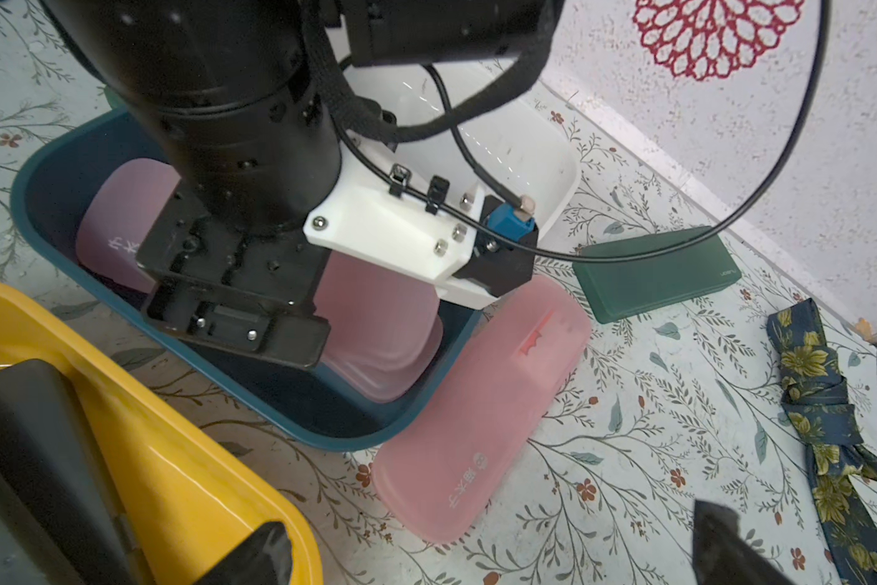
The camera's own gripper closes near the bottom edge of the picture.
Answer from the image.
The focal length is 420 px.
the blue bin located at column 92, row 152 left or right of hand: Left.
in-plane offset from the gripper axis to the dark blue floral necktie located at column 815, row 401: Right 312 millimetres and down 169 millimetres.
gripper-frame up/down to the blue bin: Up 56 millimetres.
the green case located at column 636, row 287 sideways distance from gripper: Right 137 millimetres.
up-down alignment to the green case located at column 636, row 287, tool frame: Down 75 millimetres.
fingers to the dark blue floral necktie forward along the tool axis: 266 millimetres.
